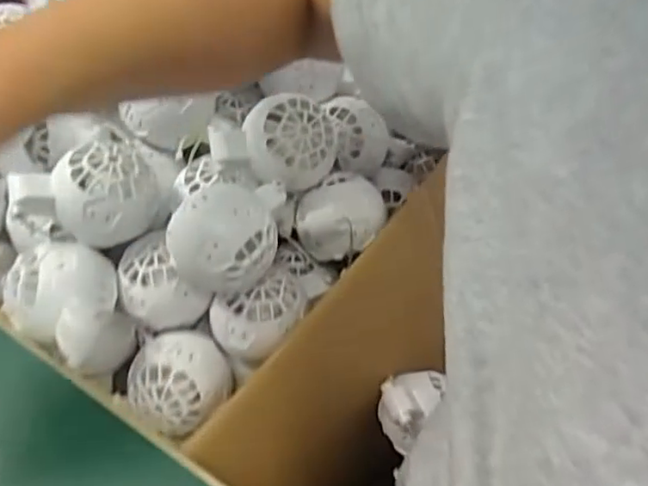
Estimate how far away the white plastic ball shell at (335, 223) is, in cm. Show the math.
Endpoints: (294, 217), (387, 217)
Physical size ≈ 6.2 cm
Size in pixels = 387 - 294 = 93 px
Focal length ≈ 610 px
Depth = focal length * physical size / size in pixels = 610 * 6.2 / 93 = 40.7 cm
